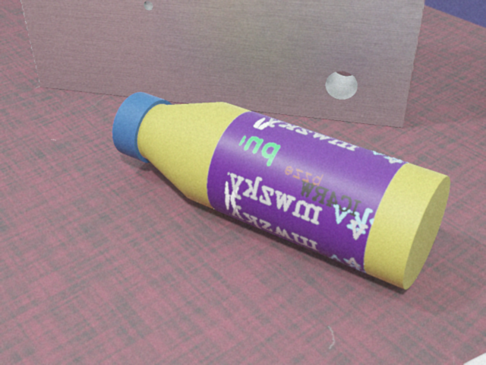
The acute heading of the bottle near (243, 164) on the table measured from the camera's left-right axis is 33 degrees.
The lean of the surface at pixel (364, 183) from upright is 64 degrees.
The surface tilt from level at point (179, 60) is 90 degrees.
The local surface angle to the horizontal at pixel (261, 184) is 60 degrees.
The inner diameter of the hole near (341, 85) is 1.6 cm.
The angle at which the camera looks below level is 38 degrees.
